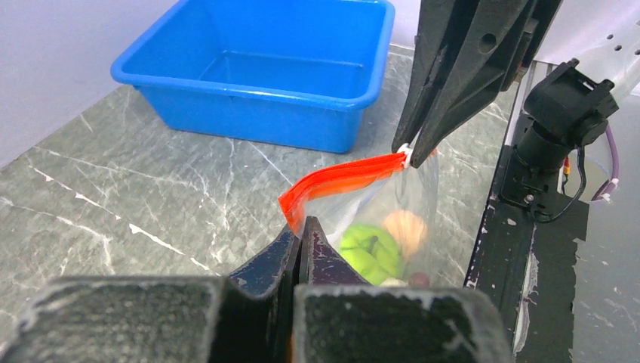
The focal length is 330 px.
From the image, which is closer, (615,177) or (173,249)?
(173,249)

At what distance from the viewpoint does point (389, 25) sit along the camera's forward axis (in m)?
0.526

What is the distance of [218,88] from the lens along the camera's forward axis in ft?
1.415

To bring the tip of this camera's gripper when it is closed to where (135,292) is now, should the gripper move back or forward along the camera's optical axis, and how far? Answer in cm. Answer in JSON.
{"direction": "back", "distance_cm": 11.6}

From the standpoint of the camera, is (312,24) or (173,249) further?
(312,24)

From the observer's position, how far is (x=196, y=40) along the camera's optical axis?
62.3cm

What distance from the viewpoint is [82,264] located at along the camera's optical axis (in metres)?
0.419

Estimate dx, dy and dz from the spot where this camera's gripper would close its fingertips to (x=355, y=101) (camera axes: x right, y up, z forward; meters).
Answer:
(0.051, 0.119, 0.255)

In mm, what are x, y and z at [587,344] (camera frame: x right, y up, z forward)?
(285, -171, 343)

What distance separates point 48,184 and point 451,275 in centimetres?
60.3

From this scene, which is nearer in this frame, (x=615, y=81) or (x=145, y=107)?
(x=615, y=81)

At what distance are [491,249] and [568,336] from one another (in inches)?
4.55

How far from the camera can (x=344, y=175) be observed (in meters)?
0.170

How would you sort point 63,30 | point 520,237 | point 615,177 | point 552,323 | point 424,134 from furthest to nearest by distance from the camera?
point 63,30 > point 615,177 > point 520,237 > point 552,323 > point 424,134

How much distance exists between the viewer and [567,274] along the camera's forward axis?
1.272 ft

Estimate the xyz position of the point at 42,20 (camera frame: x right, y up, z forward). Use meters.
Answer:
(-0.438, 0.259, 0.511)

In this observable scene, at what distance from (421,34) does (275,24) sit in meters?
0.527

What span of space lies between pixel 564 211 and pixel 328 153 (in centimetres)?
32.7

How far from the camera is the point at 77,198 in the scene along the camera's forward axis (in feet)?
1.591

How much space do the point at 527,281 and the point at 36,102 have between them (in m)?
0.780

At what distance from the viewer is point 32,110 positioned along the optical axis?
53.9 cm

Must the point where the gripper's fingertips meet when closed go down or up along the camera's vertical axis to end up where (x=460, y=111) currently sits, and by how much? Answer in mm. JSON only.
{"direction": "up", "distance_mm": 65}

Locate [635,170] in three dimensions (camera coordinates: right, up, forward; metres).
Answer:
(0.472, 0.020, 0.482)

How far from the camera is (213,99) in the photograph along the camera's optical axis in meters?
0.462

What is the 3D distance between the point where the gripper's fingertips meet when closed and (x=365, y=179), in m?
0.052

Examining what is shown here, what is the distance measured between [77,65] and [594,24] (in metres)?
0.928

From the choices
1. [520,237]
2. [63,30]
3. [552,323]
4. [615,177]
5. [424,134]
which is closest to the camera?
[424,134]
